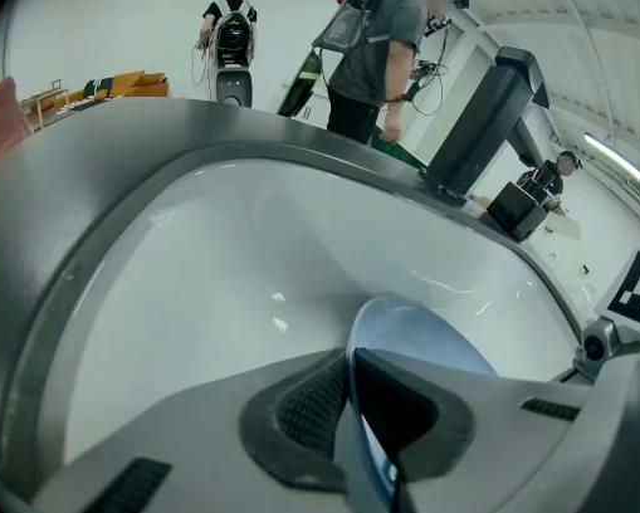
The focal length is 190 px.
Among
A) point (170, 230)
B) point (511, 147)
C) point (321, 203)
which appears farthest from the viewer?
point (511, 147)

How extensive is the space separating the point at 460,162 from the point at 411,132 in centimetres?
298.8

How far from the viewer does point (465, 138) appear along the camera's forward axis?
13.7 cm

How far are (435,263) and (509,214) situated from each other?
18.8 cm

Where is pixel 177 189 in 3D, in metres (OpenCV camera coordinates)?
(-0.069, -0.032, 0.080)

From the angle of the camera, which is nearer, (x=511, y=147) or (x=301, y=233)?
(x=301, y=233)

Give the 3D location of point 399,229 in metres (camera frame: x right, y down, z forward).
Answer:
(0.069, -0.024, 0.157)

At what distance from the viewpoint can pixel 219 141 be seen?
95 mm

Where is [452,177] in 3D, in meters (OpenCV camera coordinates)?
(0.134, -0.083, 0.160)

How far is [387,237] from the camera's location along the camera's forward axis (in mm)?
158

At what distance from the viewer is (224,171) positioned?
10.1 centimetres

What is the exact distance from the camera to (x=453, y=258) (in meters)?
0.180

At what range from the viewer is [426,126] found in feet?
7.163

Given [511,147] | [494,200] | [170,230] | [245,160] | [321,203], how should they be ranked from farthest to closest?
[511,147] > [494,200] > [321,203] > [245,160] > [170,230]

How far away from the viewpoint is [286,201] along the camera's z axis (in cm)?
13.1

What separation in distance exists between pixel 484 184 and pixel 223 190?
4.239m

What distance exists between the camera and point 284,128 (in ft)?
0.463

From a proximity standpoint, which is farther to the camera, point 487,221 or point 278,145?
point 487,221

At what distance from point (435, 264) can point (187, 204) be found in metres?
0.214

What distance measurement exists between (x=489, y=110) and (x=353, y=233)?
18.1 centimetres

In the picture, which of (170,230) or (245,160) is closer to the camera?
(170,230)

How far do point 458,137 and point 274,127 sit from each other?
175 millimetres

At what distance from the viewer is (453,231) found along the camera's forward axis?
170 mm
